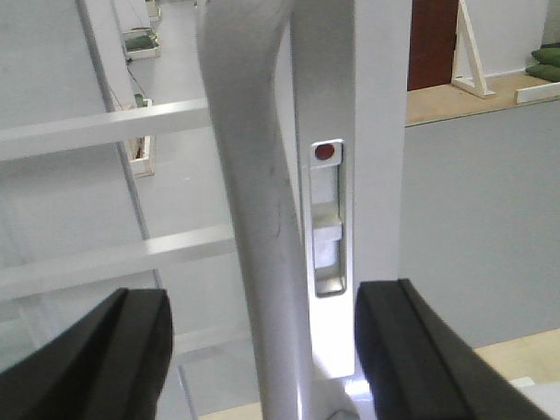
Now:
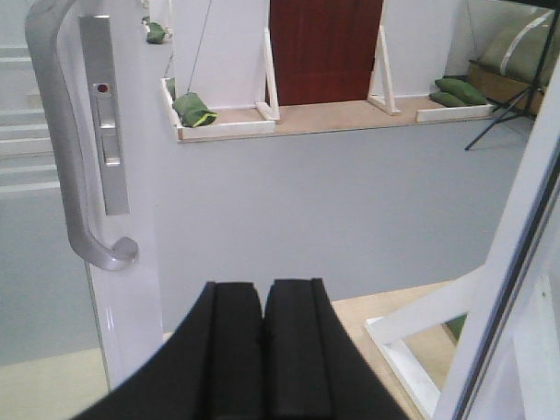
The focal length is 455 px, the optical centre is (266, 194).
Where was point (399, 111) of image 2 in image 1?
[493, 93]
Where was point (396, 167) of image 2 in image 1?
[501, 162]
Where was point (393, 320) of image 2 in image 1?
[548, 392]
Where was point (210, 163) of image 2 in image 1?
hidden
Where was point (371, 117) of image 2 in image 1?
[460, 103]
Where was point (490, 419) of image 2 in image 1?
out of view
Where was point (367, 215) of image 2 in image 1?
[475, 228]
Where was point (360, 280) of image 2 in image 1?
[482, 318]
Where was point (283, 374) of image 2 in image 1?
on the gripper
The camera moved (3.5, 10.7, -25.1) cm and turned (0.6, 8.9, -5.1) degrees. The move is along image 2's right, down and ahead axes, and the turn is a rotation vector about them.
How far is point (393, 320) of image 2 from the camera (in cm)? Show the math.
Same point in image 1: (548, 392)
Lens distortion: small
Without the rotation = (548, 392) rotated by (-0.6, -8.9, 5.1) degrees = (442, 402)
Shift in y = 402 - 320 = 82 px
Pixels from centre = 402 - 194 = 208 px
Depth = (focal length · move down - pixels from centre · move ahead) / shift = (455 · 10.7 - 208 · (-25.1)) / 82 = (4868.5 - (-5220.8)) / 82 = 10089.3 / 82 = 123.0 cm
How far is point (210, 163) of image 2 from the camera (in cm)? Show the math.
Same point in image 1: hidden, so can't triangulate
Depth ≈ 251.9 cm
